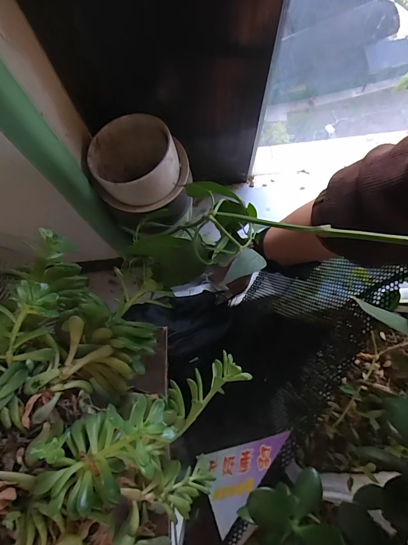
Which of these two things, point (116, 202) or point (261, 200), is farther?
point (261, 200)

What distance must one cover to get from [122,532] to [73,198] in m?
0.336

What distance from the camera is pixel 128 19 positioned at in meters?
0.452

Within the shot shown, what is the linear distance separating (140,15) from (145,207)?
0.837ft

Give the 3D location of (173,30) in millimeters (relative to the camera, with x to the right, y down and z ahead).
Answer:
(-46, -361, 493)

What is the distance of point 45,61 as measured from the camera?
34.8cm

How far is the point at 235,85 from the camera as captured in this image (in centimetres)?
62.3

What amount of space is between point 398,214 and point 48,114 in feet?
1.113

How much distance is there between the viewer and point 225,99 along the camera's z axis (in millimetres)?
648

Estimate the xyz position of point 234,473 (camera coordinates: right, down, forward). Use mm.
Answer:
(34, 223, 365)

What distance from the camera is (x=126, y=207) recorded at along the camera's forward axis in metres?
0.440

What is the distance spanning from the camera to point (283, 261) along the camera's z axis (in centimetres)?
43.2

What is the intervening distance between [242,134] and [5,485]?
641mm

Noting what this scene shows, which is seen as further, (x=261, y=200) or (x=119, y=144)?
(x=261, y=200)

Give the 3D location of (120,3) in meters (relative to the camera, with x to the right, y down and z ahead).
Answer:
(-0.110, -0.353, 0.434)

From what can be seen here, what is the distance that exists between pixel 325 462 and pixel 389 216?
393 mm

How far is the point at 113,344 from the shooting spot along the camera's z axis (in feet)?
0.789

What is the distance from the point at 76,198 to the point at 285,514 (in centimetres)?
38.4

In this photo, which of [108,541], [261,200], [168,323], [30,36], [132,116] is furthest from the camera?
[261,200]

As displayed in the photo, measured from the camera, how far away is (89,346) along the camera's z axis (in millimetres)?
245

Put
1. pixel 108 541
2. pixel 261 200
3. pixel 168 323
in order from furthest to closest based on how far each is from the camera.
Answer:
pixel 261 200
pixel 168 323
pixel 108 541

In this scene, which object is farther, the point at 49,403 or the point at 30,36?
the point at 30,36

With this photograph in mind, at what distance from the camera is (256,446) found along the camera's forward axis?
363 mm
